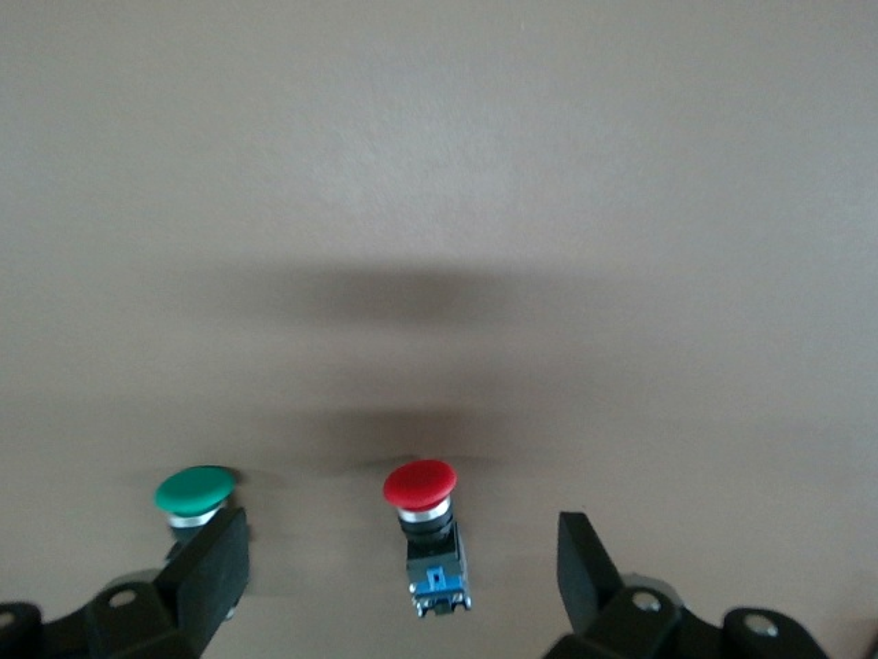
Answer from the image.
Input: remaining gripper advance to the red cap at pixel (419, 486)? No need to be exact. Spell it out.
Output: one hundred six millimetres
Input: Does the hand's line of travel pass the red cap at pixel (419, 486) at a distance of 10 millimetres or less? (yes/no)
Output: no
